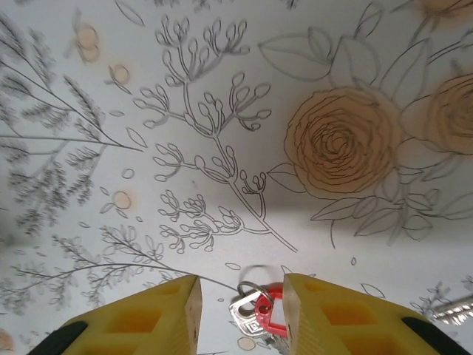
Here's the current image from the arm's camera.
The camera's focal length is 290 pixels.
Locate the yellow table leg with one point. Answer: No yellow table leg visible.
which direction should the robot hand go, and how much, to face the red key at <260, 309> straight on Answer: 1 centimeter to the right, 4 centimeters down.
